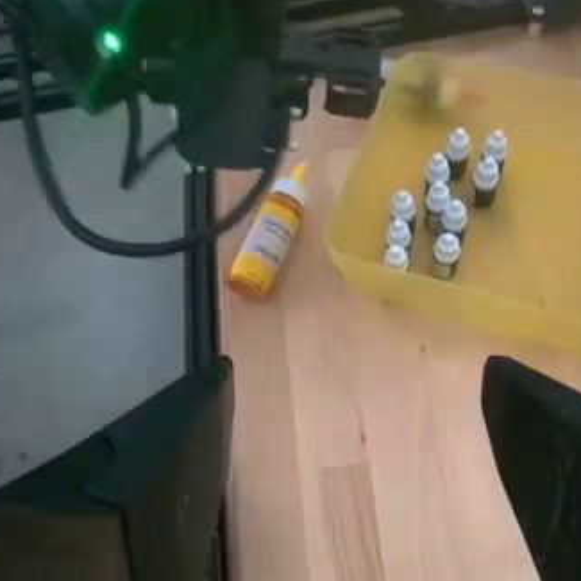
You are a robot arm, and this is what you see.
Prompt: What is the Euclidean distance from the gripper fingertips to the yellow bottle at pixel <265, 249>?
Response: 32.9 cm

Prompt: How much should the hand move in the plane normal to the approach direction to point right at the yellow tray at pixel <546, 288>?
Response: 15.4 cm right; 9.3 cm down

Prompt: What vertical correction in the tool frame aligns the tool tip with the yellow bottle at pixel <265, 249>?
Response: 7.2 cm down

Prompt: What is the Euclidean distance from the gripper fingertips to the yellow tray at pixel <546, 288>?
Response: 34.3 cm

